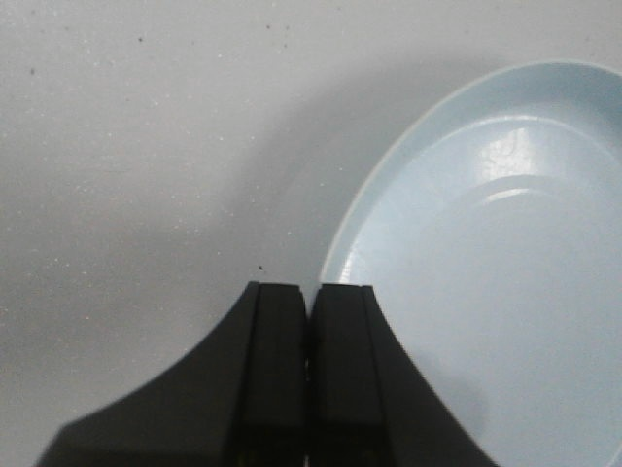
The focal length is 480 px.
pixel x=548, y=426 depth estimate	17.7 cm
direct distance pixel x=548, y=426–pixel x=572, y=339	3.3 cm
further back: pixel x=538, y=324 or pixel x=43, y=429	Pixel x=538, y=324
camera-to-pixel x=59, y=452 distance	6.0 cm
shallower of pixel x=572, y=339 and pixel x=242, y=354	Pixel x=242, y=354
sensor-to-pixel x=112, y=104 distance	13.8 cm
